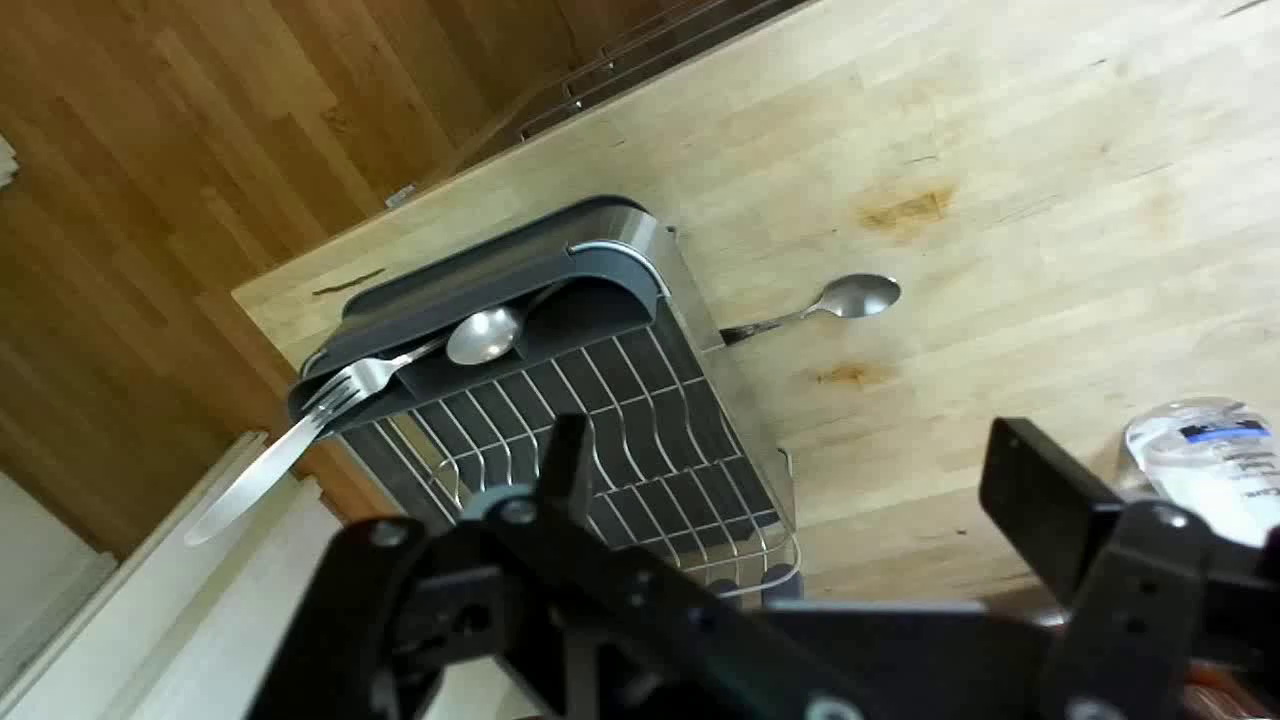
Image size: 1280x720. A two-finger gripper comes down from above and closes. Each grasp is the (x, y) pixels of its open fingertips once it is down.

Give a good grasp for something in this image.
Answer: [[851, 260], [880, 321]]

